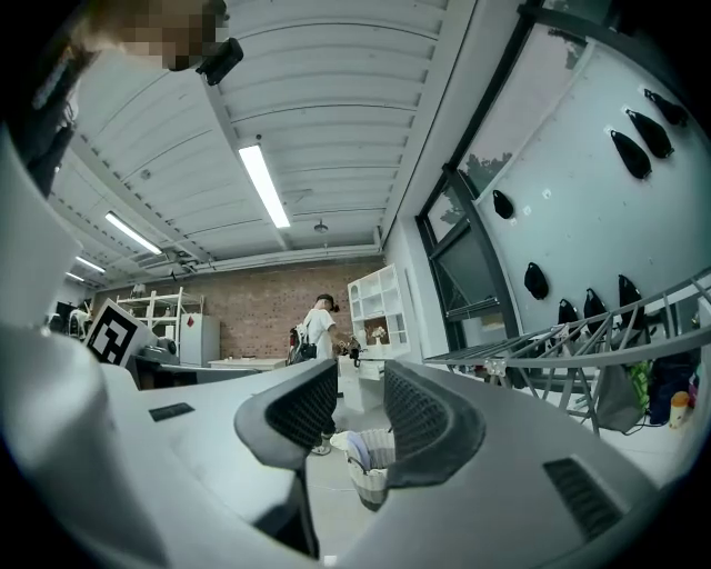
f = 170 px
Q1. Say the depth of the surface at <333, 243>. A rough figure will do. Reply in plain English.
A1. It's roughly 11 feet from the lens.

Q2. Say the depth of the surface at <390, 161>. A rough figure will do. Reply in plain English.
A2. It's roughly 6 feet from the lens.

Q3. Say the depth of the surface at <229, 331>. A rough figure will do. Reply in plain English.
A3. It's roughly 9 feet from the lens.

Q4. Say the depth of the surface at <413, 282>. A rough figure will do. Reply in plain English.
A4. It's roughly 7 feet from the lens.

Q5. Say the depth of the surface at <446, 327>. A rough figure will do. Reply in plain English.
A5. It's roughly 6 feet from the lens.

Q6. Say the depth of the surface at <301, 318>. A rough figure will do. Reply in plain English.
A6. It's roughly 9 feet from the lens.

Q7. Give me the range from the camera to the surface at <420, 158>. A rough figure will do. Reply in plain English.
A7. 5 feet, roughly.

Q8. Taking depth into account, what's the distance between the surface at <333, 243> and the surface at <413, 282>? A rough figure will do. Reply in plain English.
A8. About 6 feet apart.

